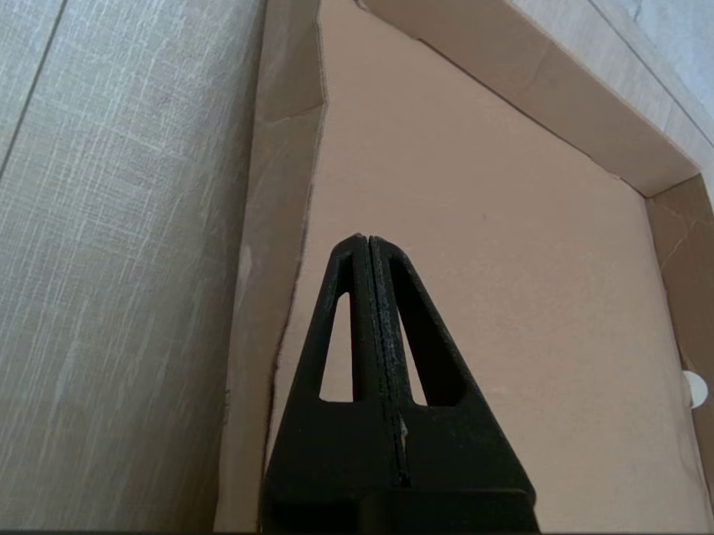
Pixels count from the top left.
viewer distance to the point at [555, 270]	279 millimetres
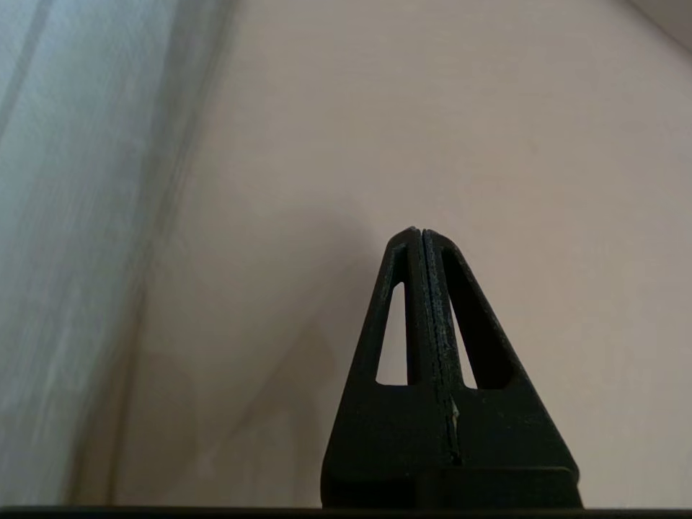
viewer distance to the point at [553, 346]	222 millimetres
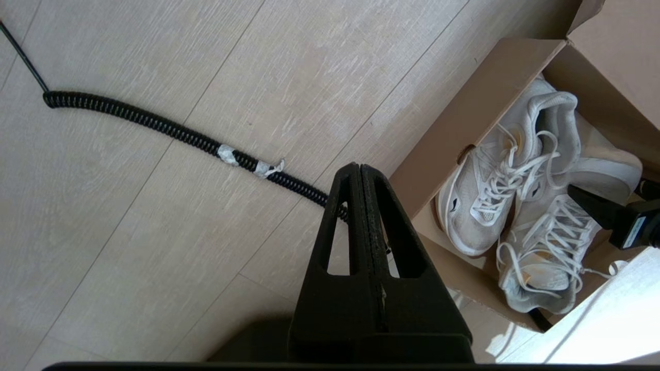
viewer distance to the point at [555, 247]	477 millimetres
